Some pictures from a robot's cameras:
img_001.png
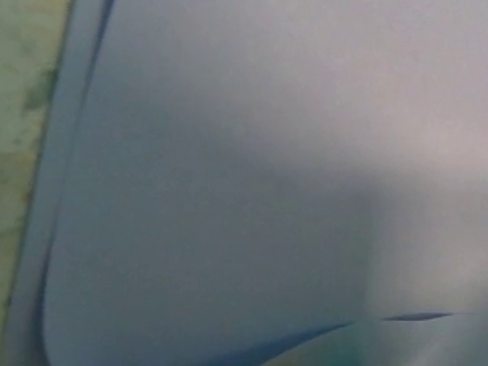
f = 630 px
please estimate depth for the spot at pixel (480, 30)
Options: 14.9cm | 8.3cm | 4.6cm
8.3cm
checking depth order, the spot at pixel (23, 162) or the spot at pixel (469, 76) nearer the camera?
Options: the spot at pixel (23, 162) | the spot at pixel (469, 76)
the spot at pixel (23, 162)
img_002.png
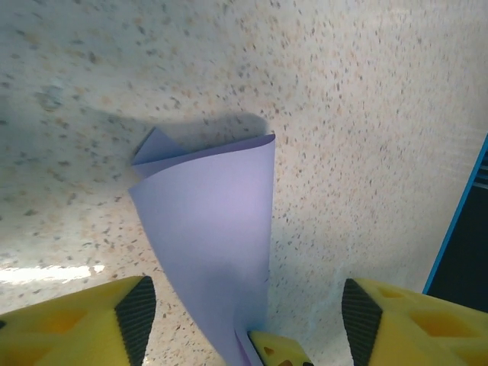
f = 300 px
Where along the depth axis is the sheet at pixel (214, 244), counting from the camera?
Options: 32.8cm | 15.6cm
15.6cm
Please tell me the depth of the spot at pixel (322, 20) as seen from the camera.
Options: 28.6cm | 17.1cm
17.1cm
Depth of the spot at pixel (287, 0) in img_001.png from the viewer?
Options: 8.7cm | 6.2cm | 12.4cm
6.2cm
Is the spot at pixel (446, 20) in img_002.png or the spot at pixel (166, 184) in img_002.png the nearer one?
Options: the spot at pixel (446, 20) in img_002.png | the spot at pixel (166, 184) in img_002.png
the spot at pixel (166, 184) in img_002.png
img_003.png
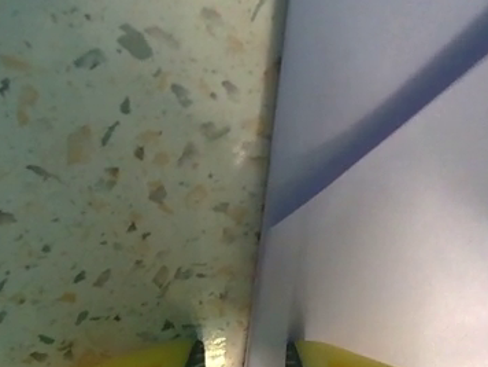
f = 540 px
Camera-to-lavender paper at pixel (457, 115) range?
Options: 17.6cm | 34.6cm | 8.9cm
8.9cm
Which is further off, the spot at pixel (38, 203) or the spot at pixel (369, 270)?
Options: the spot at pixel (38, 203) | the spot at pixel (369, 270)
the spot at pixel (369, 270)
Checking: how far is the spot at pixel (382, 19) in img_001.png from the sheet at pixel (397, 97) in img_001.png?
1.1cm.
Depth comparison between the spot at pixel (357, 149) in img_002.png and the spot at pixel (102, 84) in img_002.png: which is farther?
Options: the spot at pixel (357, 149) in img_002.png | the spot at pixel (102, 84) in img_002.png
the spot at pixel (357, 149) in img_002.png
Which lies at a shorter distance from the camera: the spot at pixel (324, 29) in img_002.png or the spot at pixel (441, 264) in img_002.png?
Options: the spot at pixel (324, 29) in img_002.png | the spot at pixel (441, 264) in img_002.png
the spot at pixel (324, 29) in img_002.png
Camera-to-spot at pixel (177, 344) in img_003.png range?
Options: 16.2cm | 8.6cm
8.6cm
